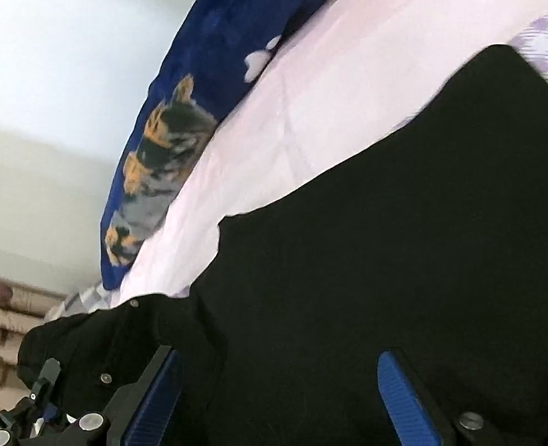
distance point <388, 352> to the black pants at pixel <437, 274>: 3 inches
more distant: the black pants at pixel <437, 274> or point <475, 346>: the black pants at pixel <437, 274>
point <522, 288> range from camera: 5 inches
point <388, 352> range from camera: 4 inches
